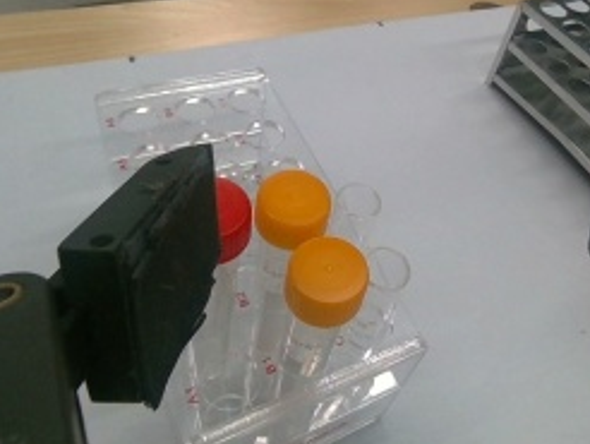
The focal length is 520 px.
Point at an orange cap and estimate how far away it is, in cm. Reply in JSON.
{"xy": [329, 272], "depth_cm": 13.0}
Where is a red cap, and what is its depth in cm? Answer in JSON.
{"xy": [231, 198], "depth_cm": 13.2}
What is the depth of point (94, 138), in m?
0.30
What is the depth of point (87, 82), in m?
0.34
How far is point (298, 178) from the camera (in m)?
0.15
